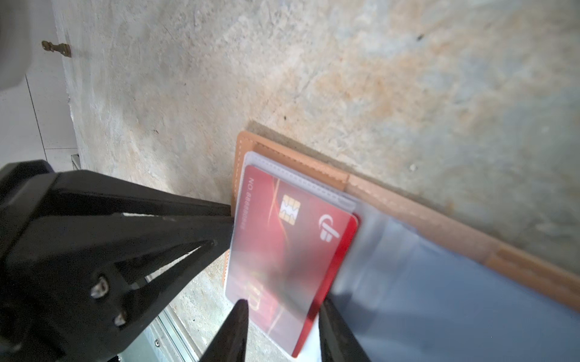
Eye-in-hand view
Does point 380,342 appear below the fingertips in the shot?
Yes
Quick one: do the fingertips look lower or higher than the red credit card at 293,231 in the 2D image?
Lower
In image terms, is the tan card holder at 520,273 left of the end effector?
No
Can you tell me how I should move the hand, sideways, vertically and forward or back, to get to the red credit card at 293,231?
Right 0.3 inches; up 1.2 inches; forward 0.6 inches
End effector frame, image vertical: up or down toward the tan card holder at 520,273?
Up
